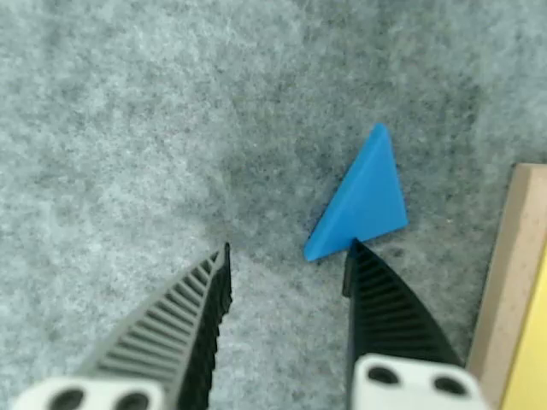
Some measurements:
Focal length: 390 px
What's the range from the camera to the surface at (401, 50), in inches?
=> 4.5
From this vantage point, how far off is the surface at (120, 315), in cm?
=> 13.3
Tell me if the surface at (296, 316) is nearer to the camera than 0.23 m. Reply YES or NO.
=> YES
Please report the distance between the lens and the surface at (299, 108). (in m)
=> 0.118
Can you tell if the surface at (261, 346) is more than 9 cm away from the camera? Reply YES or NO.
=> YES
